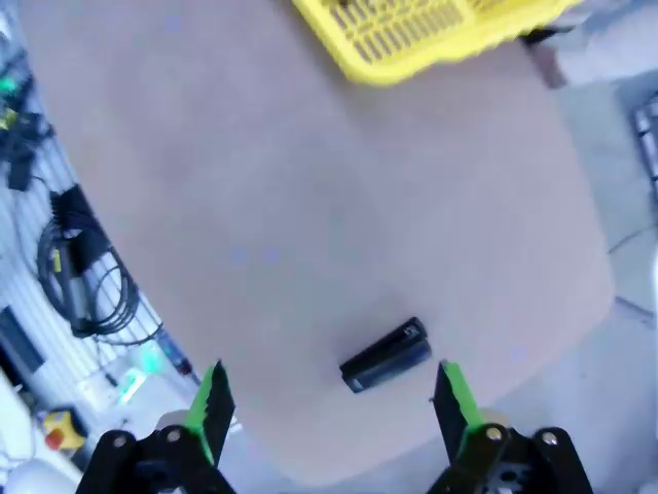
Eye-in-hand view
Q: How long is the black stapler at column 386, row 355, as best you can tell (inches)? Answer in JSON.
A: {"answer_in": 4.4}
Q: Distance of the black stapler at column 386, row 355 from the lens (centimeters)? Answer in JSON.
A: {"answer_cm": 42.9}
